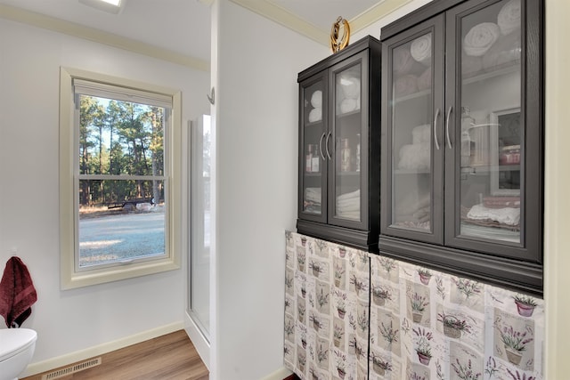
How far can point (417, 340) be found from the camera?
3.57ft

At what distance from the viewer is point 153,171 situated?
7.85 ft

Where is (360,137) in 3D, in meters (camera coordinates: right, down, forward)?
(0.40, -0.28, 1.40)

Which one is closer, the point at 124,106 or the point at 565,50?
the point at 565,50

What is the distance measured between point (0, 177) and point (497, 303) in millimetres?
2796

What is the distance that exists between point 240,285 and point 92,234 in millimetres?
1446

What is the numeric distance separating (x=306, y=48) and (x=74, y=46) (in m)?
1.74

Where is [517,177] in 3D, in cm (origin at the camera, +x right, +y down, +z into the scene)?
(80, -4, 90)

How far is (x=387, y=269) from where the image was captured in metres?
1.19

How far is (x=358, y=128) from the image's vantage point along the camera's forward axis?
1.42m

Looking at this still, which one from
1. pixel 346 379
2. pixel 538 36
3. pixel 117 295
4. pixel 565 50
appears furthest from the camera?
pixel 117 295

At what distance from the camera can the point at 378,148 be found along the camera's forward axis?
1.37 m

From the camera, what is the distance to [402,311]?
114cm

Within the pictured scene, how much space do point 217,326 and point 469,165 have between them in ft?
4.91

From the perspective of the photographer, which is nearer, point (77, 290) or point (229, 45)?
point (229, 45)

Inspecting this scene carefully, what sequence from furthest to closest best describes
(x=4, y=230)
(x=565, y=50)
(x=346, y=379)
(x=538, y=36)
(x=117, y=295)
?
(x=117, y=295)
(x=4, y=230)
(x=346, y=379)
(x=538, y=36)
(x=565, y=50)

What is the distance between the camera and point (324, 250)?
1513mm

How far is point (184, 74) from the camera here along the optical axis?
2.43m

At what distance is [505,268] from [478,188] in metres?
0.30

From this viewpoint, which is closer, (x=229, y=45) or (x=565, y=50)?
(x=565, y=50)

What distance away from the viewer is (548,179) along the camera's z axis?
0.50 m

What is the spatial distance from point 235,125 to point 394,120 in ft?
2.85

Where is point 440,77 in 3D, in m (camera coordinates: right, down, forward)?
(0.64, -0.46, 1.07)
